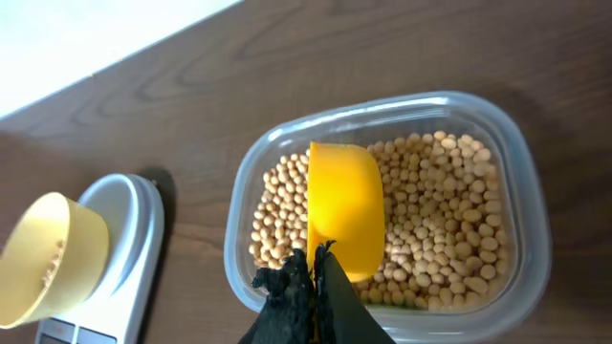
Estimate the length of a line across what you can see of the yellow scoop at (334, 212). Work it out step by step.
Physical size ~ 3.1 cm
Endpoints: (308, 212), (384, 213)
Apparent size = sqrt((384 - 308)**2 + (213 - 212)**2) = 76 px
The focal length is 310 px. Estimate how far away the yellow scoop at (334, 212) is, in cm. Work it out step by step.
Depth = focal length * physical size / apparent size = 310 * 3.1 / 76 = 12.6 cm
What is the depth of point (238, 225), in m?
0.195
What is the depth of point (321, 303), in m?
0.068
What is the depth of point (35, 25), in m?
0.508
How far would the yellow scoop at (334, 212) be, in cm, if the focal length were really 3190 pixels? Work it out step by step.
Depth = focal length * physical size / apparent size = 3190 * 3.1 / 76 = 130.1 cm
